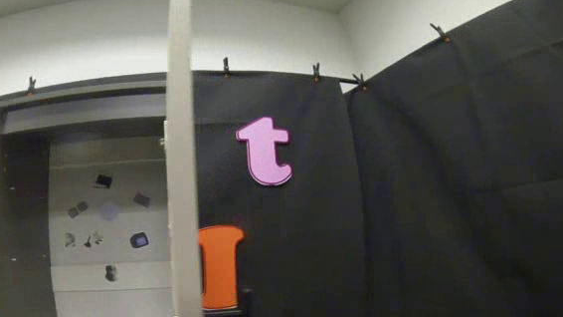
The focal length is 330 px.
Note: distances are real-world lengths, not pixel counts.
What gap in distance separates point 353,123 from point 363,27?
101.3cm

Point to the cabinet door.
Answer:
[186, 278]

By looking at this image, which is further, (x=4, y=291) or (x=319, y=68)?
(x=319, y=68)

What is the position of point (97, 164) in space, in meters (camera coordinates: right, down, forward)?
(-0.462, -0.006, 0.747)

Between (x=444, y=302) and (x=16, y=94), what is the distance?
170.9 centimetres

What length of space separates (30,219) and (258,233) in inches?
26.56

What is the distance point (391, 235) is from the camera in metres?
1.096

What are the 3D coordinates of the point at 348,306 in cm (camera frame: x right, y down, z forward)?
(25.1, 56.0, 99.8)

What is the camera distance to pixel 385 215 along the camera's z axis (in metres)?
1.119

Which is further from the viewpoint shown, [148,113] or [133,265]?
[133,265]

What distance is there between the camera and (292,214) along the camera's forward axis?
3.502 feet

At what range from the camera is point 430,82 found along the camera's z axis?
101.5 centimetres

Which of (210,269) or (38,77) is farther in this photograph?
(38,77)

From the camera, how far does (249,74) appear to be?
3.987ft

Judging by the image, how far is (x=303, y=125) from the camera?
1206 mm

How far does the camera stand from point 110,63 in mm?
1316

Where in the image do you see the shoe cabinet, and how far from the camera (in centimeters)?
(21,278), 44.8 centimeters

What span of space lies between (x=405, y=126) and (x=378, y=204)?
0.341m

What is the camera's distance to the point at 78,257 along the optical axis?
64.6cm
